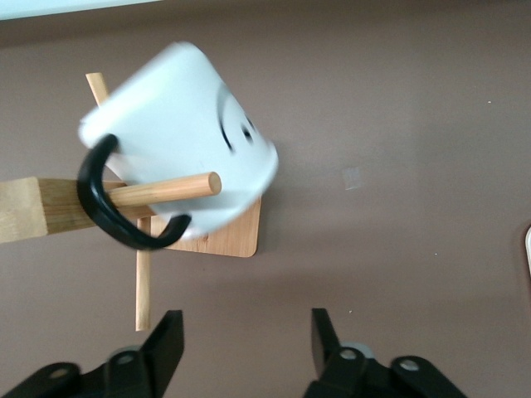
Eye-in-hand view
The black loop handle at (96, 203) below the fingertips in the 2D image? no
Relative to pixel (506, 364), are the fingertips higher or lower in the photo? higher
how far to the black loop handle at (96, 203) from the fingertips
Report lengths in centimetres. 9.3
